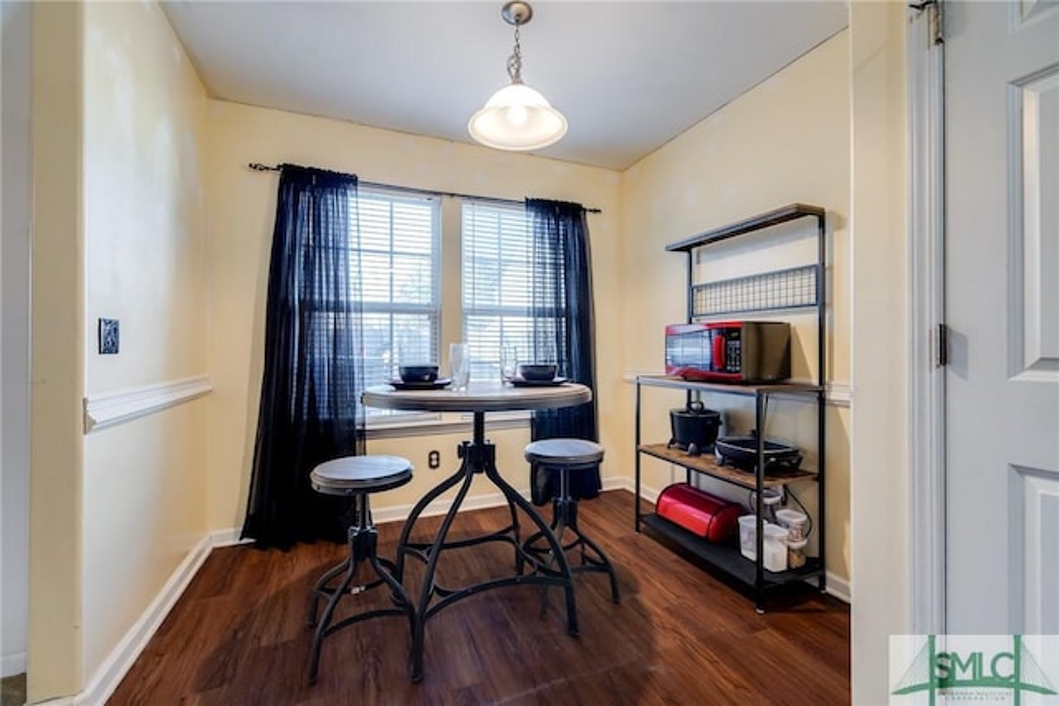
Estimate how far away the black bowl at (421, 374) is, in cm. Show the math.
Edges: (398, 374), (438, 373)
Real span ≈ 16.0 cm
Span in the image = √((438 − 398)² + (374 − 373)²) = 40 px
Focal length ≈ 450 px
Distance = focal length × real span / span in the image = 450 × 16.0 / 40 = 180.0 cm
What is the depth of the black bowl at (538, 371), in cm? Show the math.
Edges: (518, 371), (557, 371)
Real span ≈ 16.5 cm
Span in the image = 557 − 518 = 39 px
Distance = focal length × real span / span in the image = 450 × 16.5 / 39 = 190.4 cm
